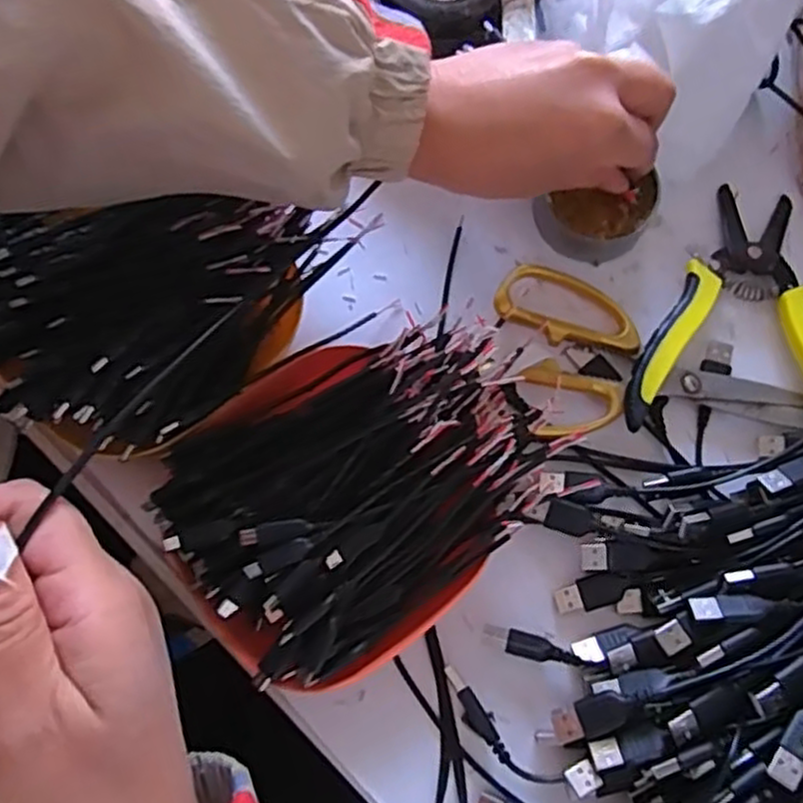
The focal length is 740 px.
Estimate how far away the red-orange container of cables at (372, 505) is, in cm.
34.3
